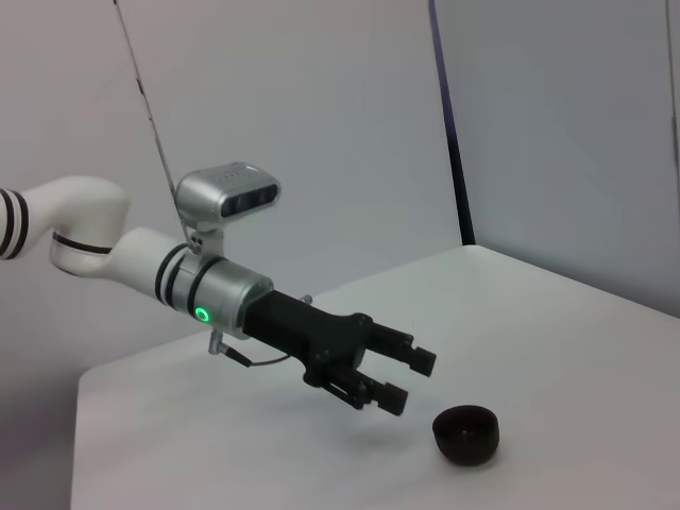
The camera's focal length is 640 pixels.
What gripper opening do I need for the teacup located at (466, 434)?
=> ~48 millimeters
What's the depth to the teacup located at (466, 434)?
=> ~511 millimeters
